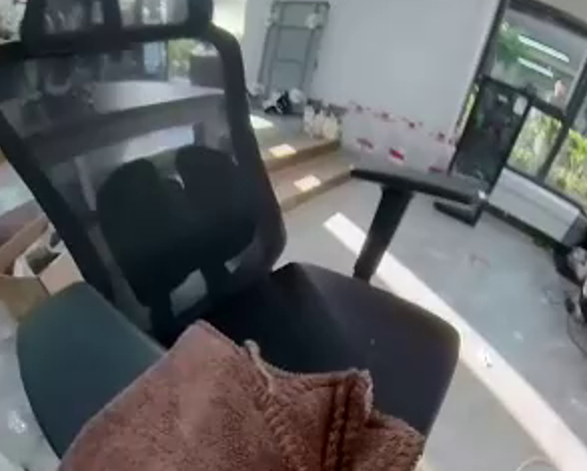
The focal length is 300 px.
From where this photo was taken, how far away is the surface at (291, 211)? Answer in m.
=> It's roughly 2.073 m from the lens.
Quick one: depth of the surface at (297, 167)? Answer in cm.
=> It's 251.6 cm away.
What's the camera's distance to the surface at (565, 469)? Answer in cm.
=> Its depth is about 66.2 cm.
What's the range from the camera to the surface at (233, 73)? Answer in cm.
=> 70.9 cm, roughly.
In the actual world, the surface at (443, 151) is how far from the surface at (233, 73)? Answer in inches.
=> Roughly 98.7 in in a straight line.
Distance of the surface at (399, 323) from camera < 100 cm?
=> Yep
